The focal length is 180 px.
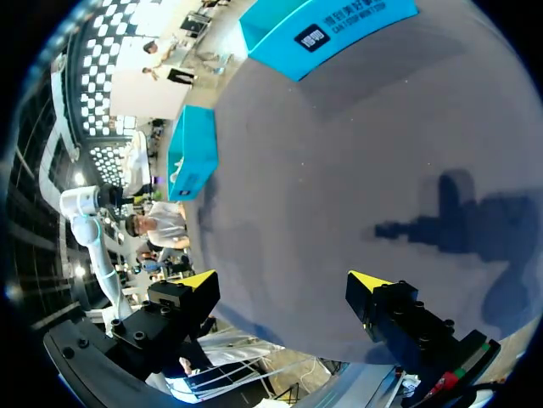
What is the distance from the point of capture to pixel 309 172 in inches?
13.35

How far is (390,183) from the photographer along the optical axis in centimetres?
23.2

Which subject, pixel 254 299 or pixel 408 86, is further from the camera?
pixel 254 299

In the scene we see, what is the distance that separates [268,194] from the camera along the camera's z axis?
42.5cm

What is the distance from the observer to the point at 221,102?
613mm

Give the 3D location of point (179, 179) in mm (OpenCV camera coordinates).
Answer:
(-411, -115, 614)

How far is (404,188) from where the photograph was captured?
0.22m

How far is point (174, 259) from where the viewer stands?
11.277 ft

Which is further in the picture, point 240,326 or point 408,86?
point 240,326

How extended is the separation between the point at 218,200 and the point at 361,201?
20.07 inches

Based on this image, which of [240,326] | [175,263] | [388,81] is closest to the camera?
[388,81]

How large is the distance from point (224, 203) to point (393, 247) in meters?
0.52

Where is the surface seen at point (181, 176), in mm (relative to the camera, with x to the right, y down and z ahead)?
(-390, -125, 599)

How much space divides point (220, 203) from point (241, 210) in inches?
5.74

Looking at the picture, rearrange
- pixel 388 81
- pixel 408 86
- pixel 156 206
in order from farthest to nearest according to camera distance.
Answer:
1. pixel 156 206
2. pixel 388 81
3. pixel 408 86

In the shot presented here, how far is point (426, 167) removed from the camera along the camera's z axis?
189 millimetres

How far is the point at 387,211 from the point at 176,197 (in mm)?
847

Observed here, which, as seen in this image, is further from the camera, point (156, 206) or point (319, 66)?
point (156, 206)

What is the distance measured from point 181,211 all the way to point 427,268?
6.234 feet

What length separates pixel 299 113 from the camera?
34.3 centimetres

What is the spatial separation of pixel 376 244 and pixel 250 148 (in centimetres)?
39.4

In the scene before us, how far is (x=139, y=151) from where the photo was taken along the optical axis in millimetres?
464

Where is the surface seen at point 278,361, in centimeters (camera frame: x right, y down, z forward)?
(-6.2, 199.2, 170.0)
